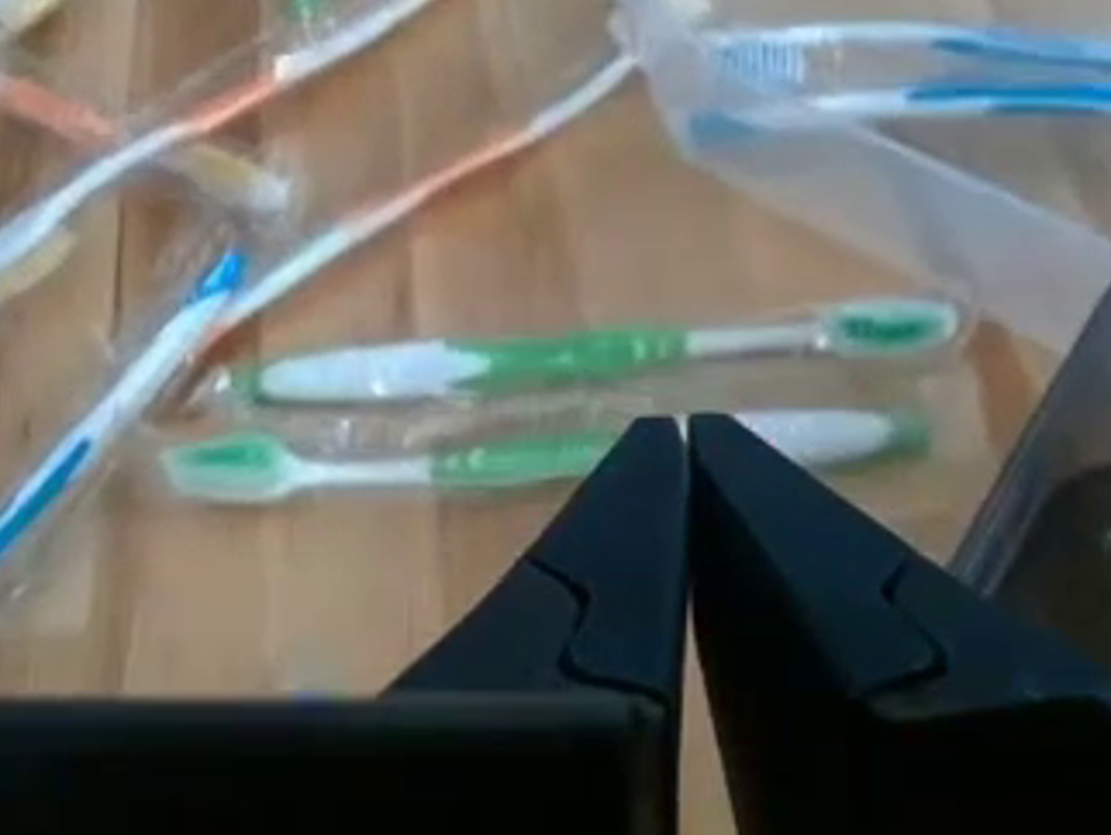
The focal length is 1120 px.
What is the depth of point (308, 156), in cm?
33.1
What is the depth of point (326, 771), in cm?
3.5
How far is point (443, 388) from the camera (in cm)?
28.2
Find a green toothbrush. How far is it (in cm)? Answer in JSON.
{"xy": [864, 329], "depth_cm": 27.5}
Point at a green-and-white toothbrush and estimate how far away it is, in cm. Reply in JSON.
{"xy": [243, 467], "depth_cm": 27.4}
